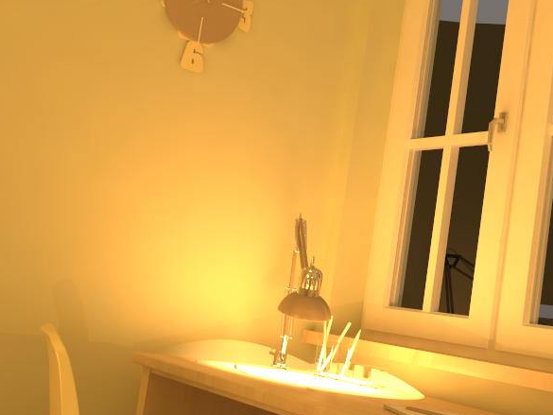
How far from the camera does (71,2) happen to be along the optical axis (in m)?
2.25

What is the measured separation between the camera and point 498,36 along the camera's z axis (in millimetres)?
2578

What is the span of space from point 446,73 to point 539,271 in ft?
2.44

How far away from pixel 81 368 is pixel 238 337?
0.52 m

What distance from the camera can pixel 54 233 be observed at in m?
2.21

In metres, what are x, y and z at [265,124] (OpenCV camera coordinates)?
(-0.04, -0.26, 2.63)

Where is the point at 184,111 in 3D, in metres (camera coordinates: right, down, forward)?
(-0.27, -0.28, 2.46)

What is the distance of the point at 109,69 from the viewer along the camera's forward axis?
231cm

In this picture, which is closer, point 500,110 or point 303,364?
point 500,110

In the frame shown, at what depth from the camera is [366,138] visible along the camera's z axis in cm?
281

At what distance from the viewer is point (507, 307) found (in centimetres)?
233

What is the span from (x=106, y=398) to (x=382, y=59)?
4.71 ft

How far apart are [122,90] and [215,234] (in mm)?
513

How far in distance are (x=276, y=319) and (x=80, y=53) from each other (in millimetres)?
1017

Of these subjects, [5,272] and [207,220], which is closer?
[5,272]

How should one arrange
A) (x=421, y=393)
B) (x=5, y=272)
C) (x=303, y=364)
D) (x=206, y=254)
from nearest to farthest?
(x=5, y=272) < (x=421, y=393) < (x=206, y=254) < (x=303, y=364)

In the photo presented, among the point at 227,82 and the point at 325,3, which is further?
the point at 325,3

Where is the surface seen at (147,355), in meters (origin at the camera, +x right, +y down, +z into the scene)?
(-0.34, 0.39, 2.17)

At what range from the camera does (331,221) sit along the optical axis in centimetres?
278

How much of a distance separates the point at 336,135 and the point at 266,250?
1.56ft

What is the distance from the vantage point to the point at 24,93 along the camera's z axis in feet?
7.10

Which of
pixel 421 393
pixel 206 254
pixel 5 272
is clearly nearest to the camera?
pixel 5 272

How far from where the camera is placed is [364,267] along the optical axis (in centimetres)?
280
